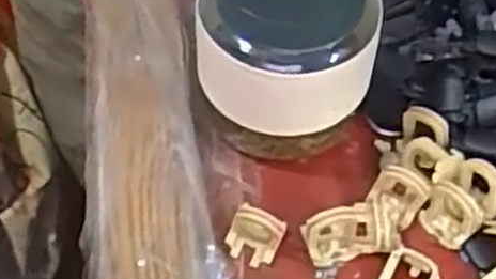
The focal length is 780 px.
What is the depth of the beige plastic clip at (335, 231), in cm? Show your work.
Endpoints: (304, 244), (375, 220)
Physical size ≈ 3.0 cm
Size in the image = √((375 − 304)² + (244 − 220)²) = 75 px
Distance = focal length × physical size ÷ size in the image = 780 × 3.0 ÷ 75 = 31.2 cm
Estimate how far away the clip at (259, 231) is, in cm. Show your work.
Endpoints: (273, 214), (249, 266)
Physical size ≈ 2.3 cm
Size in the image = √((273 − 249)² + (266 − 214)²) = 57 px
Distance = focal length × physical size ÷ size in the image = 780 × 2.3 ÷ 57 = 31.5 cm
